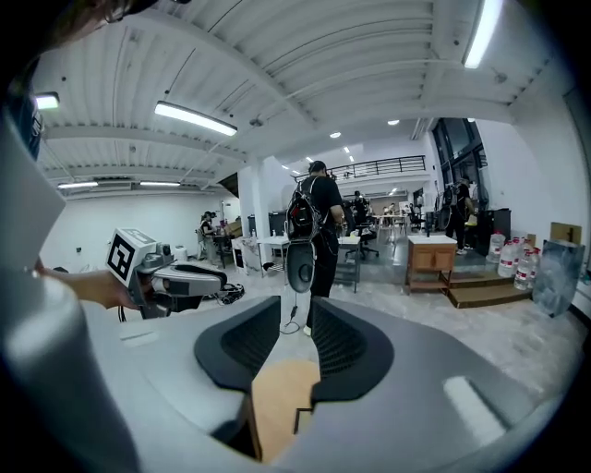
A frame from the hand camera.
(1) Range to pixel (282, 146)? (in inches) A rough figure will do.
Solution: 102
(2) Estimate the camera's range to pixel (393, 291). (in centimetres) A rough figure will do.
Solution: 171
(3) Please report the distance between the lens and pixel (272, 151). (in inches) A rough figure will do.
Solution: 108
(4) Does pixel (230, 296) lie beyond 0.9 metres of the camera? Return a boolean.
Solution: true
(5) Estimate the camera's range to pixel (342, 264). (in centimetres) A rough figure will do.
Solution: 224
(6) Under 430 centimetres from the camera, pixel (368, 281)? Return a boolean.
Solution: true
